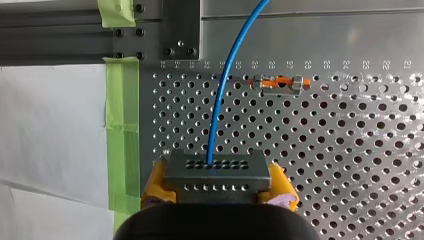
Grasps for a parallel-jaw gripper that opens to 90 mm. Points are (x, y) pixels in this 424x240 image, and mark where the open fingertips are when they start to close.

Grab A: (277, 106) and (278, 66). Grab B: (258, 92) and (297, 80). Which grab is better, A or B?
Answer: A

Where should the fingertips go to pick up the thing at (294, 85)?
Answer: [[281, 110], [283, 62]]

